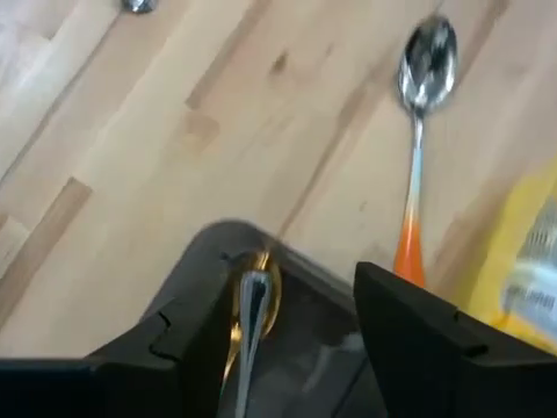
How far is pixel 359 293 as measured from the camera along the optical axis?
102 millimetres

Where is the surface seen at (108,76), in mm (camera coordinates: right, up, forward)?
(-140, 110, 303)

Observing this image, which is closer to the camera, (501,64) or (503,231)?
(503,231)

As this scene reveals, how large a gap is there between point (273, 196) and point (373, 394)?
0.154 metres

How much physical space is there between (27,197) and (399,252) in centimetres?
29.1

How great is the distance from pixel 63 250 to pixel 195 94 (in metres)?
0.160

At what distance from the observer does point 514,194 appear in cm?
27.0

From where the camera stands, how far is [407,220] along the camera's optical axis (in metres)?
0.277

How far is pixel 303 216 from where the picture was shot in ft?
0.918

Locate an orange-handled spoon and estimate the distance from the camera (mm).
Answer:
(419, 128), 287 mm

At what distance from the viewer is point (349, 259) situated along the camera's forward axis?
27.4 cm

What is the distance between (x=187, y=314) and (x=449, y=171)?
25.9cm

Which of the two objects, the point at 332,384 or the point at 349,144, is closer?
the point at 332,384

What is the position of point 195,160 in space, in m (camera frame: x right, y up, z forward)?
(-0.065, 0.037, 0.289)

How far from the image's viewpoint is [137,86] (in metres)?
0.301

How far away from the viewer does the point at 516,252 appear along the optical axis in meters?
0.226

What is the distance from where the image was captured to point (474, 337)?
65 millimetres

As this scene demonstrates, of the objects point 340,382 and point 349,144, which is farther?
point 349,144
